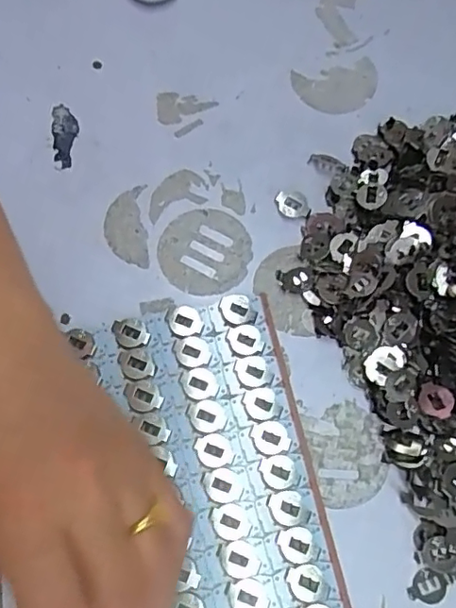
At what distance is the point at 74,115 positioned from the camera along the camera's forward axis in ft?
1.202

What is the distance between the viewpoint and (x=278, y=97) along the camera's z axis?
37.6 cm

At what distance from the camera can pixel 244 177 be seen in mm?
354

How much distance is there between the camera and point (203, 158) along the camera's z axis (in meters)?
0.356

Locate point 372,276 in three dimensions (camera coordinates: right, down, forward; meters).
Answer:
(0.077, -0.013, 0.313)

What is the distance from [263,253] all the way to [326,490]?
137 millimetres

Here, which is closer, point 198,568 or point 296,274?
point 198,568

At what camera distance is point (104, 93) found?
0.375m

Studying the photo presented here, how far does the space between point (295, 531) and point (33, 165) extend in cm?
26.2

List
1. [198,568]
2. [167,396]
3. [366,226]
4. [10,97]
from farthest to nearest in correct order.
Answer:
1. [10,97]
2. [366,226]
3. [167,396]
4. [198,568]

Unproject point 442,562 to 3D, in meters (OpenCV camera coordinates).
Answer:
(0.105, 0.128, 0.270)

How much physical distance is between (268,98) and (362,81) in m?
0.060

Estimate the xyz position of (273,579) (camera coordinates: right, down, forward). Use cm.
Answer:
(2.2, 13.5, 26.2)

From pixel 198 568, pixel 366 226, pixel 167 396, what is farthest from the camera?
pixel 366 226

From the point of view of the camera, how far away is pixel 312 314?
31.7cm

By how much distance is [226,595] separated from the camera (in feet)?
0.849

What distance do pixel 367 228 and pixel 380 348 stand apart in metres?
0.068

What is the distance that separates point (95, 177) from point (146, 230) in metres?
0.048

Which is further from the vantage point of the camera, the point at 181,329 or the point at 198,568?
the point at 181,329

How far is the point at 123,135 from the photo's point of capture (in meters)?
0.361

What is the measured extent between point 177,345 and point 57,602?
0.514 feet

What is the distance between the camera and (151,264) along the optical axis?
32.8cm
